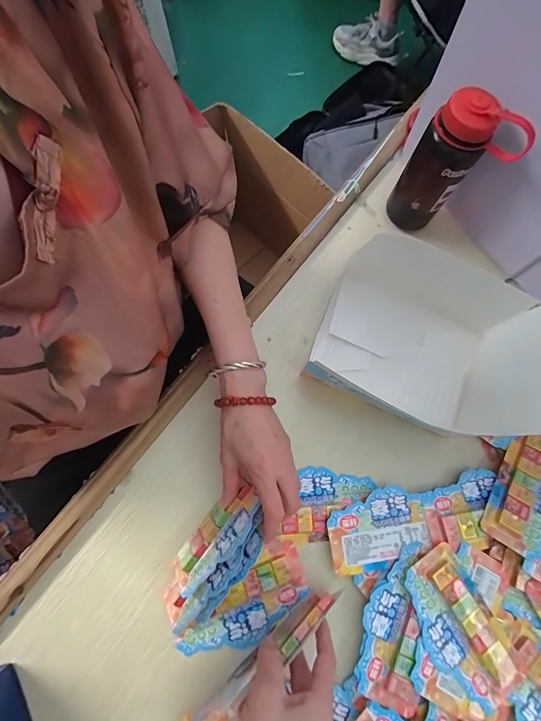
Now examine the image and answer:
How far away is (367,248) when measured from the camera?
1.318 ft

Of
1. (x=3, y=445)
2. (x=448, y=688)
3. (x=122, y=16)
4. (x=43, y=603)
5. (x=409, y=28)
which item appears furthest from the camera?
(x=409, y=28)

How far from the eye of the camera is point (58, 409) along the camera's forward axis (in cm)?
25.0

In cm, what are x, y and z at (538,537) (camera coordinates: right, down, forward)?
(28.6, 18.8, 36.3)

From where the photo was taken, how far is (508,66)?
275mm

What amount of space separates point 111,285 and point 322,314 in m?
0.267

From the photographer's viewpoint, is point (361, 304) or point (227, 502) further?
point (361, 304)

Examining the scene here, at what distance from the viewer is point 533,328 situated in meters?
0.355

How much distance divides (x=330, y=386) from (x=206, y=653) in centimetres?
31.0

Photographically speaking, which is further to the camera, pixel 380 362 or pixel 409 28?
pixel 409 28

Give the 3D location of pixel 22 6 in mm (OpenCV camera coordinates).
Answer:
(-107, -154, 154)

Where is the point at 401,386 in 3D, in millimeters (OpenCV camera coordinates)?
(161, 31, 423)

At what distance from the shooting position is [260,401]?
350mm

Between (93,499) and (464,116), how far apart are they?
0.549 meters

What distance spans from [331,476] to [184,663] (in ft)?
0.780

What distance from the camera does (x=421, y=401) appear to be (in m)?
0.410

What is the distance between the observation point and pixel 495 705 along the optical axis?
0.339 meters

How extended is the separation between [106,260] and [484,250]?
510mm

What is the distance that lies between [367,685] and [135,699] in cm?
22.6

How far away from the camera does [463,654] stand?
1.132ft

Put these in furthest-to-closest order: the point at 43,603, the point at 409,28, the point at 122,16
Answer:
the point at 409,28, the point at 43,603, the point at 122,16

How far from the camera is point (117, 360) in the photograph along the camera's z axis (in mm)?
284
